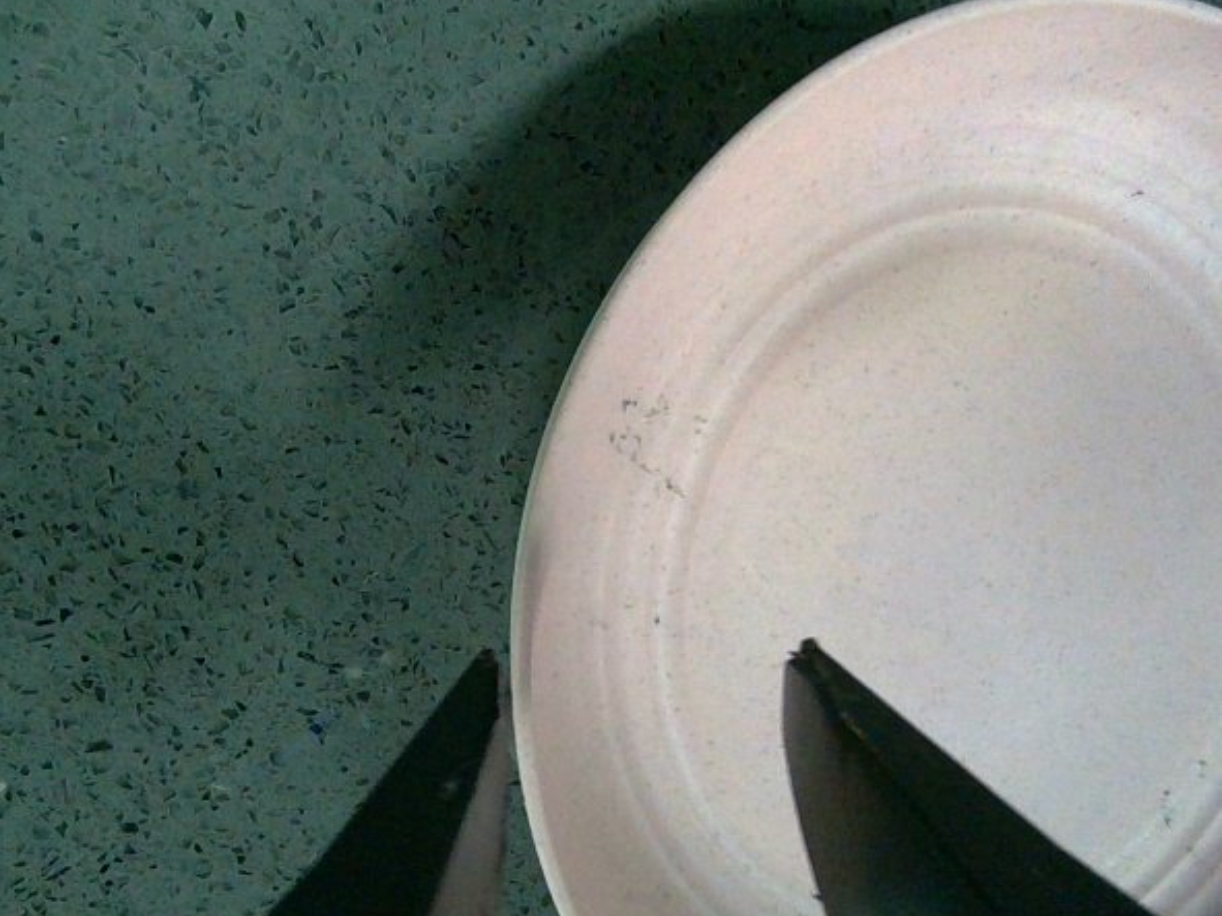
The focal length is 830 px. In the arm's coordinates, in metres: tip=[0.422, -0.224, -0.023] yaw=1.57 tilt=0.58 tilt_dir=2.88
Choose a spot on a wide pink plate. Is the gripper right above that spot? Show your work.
Wide pink plate: at (935, 466)
Where the gripper would land: (566, 630)
Offset right in the picture ≈ 0.079 m
Offset up in the picture ≈ 0.032 m
Picture right, in the arm's axes = (cos(yaw), sin(yaw)) = (cos(1.57), sin(1.57)) = (0.001, 1.000)
Picture up, in the arm's axes = (-sin(yaw), cos(yaw)) = (-1.000, 0.001)
Move = offset right * picture right + offset up * picture up = 0.079 * (0.001, 1.000) + 0.032 * (-1.000, 0.001) = (-0.032, 0.079) m
Target = tip + move = (0.422, -0.224) + (-0.032, 0.079) = (0.390, -0.145) m
Distance to move = sqrt((-0.032)^2 + 0.079^2) = 0.085 m
Lined up (within 0.02 m)? 0.085 >= 0.02, so no
